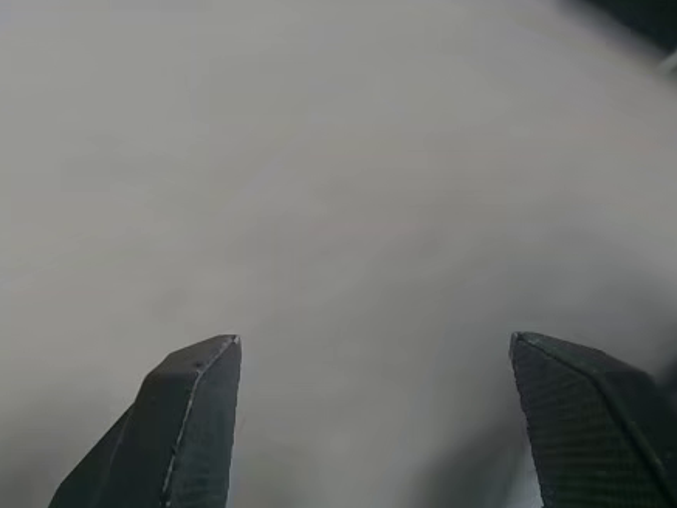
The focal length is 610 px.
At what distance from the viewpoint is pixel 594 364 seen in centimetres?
8.1

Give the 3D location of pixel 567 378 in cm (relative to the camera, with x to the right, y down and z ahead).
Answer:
(3.1, 1.7, 8.3)

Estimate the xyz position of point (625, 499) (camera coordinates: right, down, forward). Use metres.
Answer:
(0.032, 0.027, 0.067)

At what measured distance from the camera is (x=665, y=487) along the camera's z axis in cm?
6.1

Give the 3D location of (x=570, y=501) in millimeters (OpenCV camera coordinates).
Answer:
(31, 33, 80)

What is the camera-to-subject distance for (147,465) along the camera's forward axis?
63 millimetres

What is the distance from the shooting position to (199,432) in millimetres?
73

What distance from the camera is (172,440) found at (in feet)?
0.216

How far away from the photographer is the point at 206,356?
83 mm

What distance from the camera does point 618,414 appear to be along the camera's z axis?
0.231ft

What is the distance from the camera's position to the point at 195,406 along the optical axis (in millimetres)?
72

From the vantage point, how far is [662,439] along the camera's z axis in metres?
0.066
